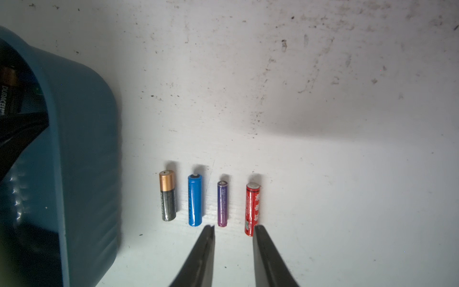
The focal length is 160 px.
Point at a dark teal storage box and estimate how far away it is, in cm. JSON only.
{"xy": [67, 164], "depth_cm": 10.6}
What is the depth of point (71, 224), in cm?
11.4
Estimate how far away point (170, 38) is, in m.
0.144
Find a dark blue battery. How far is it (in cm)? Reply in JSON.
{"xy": [195, 178], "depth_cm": 15.5}
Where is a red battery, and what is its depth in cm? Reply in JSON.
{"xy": [252, 193], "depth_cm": 14.9}
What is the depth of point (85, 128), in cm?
11.7
